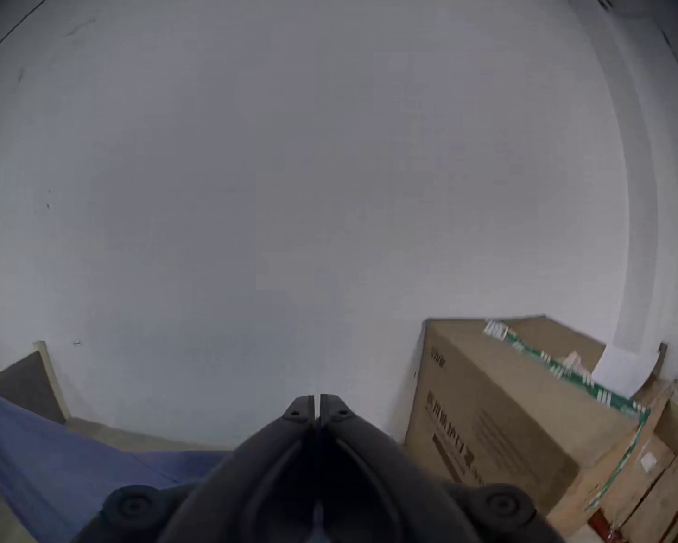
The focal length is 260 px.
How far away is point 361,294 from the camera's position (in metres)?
0.73

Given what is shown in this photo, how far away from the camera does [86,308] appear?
63.2cm

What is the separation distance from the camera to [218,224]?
659mm

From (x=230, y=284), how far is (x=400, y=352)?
54.5 cm

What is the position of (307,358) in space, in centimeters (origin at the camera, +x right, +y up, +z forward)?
(-9.0, -25.8, 74.6)

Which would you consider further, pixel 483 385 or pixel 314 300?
pixel 314 300

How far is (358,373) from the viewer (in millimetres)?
772

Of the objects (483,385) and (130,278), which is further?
(130,278)

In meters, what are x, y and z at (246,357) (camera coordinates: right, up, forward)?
(-0.274, -0.255, 0.724)

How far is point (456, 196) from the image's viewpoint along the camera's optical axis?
711mm

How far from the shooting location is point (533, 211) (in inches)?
28.87

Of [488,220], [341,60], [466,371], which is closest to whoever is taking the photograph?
[466,371]

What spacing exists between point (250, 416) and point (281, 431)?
84.6cm

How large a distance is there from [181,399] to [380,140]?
1027mm

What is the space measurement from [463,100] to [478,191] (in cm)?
29.5

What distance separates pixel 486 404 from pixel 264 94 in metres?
0.92

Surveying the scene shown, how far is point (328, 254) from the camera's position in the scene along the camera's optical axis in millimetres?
705

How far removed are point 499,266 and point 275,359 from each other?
76.0 centimetres

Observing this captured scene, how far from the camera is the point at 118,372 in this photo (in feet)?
2.22

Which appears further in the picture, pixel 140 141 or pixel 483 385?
pixel 140 141

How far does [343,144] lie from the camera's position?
659 mm

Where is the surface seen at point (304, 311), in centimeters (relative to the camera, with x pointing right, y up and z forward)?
(-9.6, -11.1, 72.3)

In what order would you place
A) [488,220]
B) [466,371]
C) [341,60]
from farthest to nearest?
[488,220] > [341,60] > [466,371]
